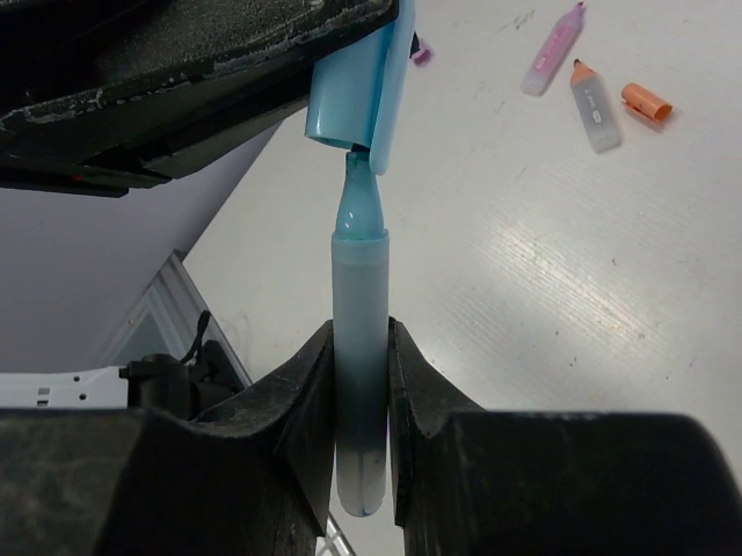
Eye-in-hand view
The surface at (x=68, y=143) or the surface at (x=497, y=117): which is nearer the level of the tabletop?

The surface at (x=497, y=117)

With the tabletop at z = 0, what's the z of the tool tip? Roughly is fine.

Roughly 284 mm

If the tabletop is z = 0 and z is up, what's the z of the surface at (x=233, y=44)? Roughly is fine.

Roughly 362 mm

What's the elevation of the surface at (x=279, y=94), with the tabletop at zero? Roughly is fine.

Roughly 343 mm

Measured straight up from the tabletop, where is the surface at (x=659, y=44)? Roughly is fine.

Roughly 0 mm

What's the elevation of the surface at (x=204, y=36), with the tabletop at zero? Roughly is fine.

Roughly 364 mm

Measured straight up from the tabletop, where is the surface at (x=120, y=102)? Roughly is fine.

Roughly 372 mm

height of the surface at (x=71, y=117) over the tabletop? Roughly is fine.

Roughly 376 mm

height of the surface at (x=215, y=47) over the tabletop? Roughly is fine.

Roughly 363 mm

